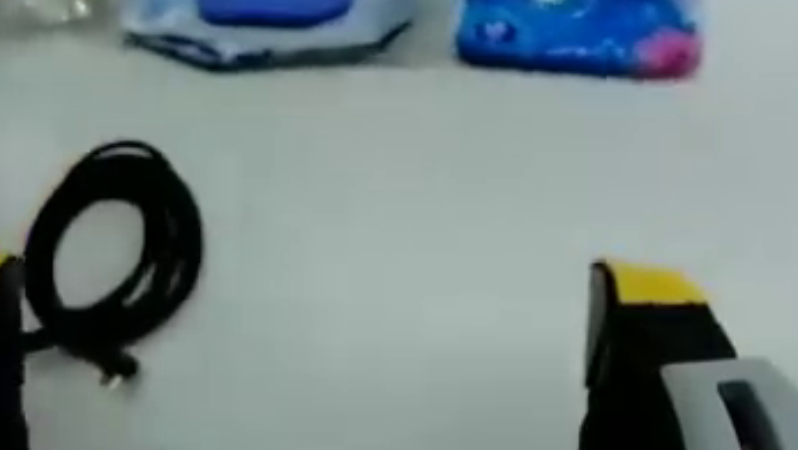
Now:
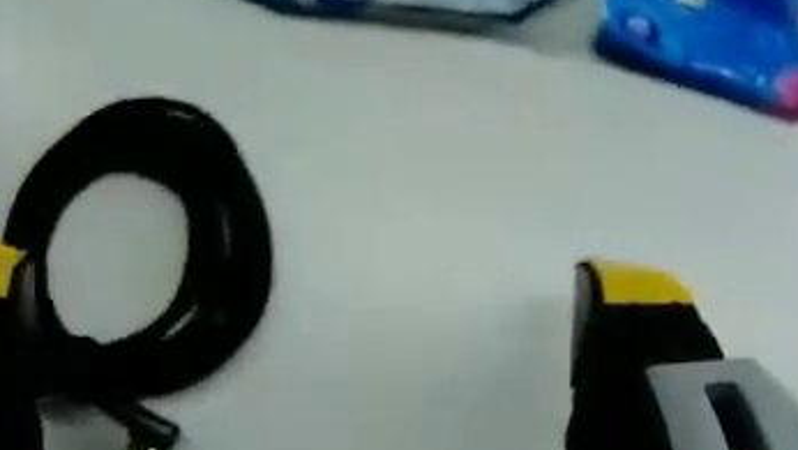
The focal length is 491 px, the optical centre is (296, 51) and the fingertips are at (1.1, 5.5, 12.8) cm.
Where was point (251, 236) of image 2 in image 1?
[188, 226]
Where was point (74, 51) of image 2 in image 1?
[65, 121]
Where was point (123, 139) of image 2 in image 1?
[99, 176]
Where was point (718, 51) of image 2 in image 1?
[576, 35]
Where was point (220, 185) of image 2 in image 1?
[166, 198]
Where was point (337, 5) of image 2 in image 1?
[252, 59]
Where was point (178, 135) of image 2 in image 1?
[136, 165]
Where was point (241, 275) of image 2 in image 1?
[182, 245]
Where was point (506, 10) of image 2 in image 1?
[373, 40]
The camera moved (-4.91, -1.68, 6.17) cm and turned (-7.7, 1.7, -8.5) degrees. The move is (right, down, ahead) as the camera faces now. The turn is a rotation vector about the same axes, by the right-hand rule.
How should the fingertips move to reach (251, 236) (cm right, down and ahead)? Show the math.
In image 1: (188, 226)
Lens distortion: small
With the camera's turn undone = (188, 226) rotated by (7.7, -1.7, 8.5) degrees = (157, 138)
Shift in y = 138 − 236 = -98 px
Pixels from centre = 138 − 51 = 87 px
Depth = (focal length × move down − pixels from centre × move ahead) / shift = (491 × (-1.68) − 87 × 6.17) / (-98) = (-824.88 − 536.79) / (-98) = -1361.67 / (-98) = 13.9 cm
Right of the camera ≈ -1.4 cm
Down from the camera ≈ 5.5 cm
Offset = (right, down, depth) − fingertips = (-1.4, 5.5, 13.9) − (1.1, 5.5, 12.8) = (-2.5, 0.0, 1.1) cm
Between the fingers? maybe
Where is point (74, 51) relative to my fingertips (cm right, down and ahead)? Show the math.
In image 1: (65, 121)
Lens distortion: too large to triangulate
Estimated depth ≈ 23.0 cm
Right of the camera ≈ -11.2 cm
Down from the camera ≈ 0.0 cm
Offset = (right, down, depth) − fingertips = (-11.2, 0.0, 23.0) − (1.1, 5.5, 12.8) = (-12.3, -5.5, 10.2) cm
Between the fingers? no
